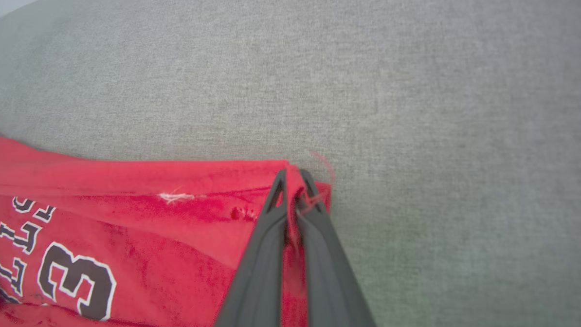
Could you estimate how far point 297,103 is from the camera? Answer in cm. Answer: 16.1 cm from the camera.
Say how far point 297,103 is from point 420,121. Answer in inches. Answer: Roughly 3.0 in in a straight line.
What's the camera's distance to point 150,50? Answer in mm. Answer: Looks like 217 mm.
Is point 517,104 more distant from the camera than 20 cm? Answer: no
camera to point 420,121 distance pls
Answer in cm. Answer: The camera is 14.0 cm from point 420,121.
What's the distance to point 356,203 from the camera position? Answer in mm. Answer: Approximately 136 mm.
